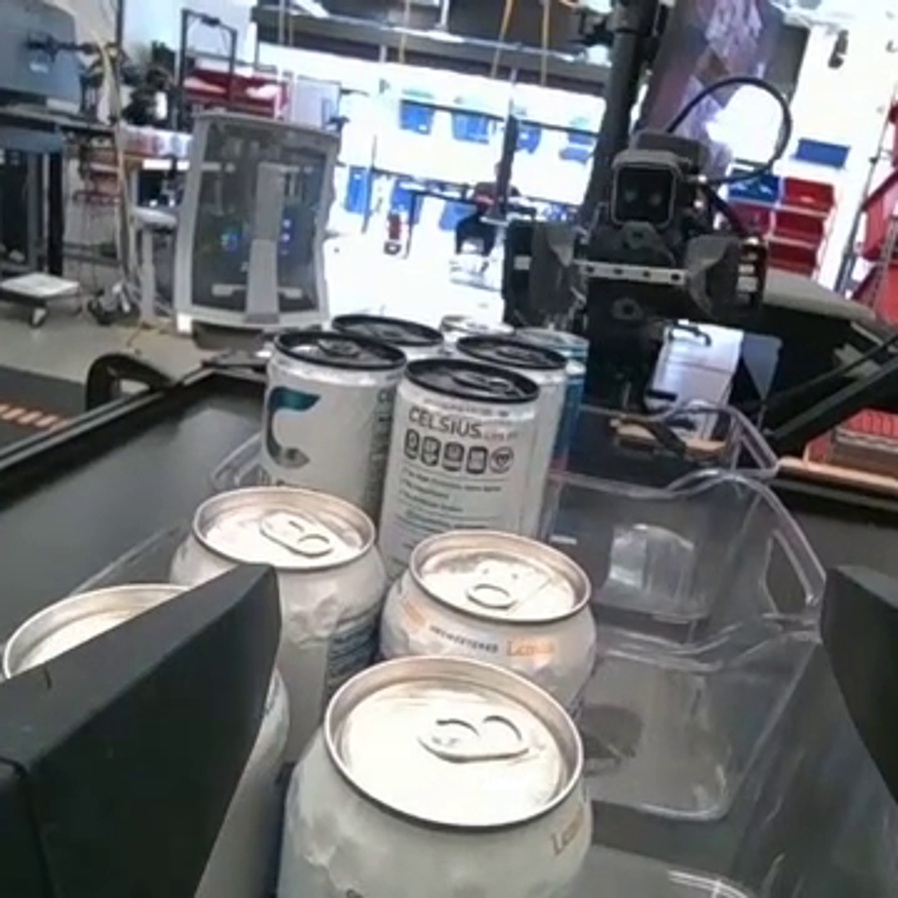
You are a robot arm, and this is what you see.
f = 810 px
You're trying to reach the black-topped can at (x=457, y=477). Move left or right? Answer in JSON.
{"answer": "left"}

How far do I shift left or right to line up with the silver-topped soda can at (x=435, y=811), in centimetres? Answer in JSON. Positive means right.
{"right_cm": -2.2}

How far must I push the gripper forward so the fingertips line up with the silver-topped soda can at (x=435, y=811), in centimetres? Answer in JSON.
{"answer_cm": 2.2}

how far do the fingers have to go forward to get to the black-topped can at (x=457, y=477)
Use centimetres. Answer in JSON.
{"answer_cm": 17.9}

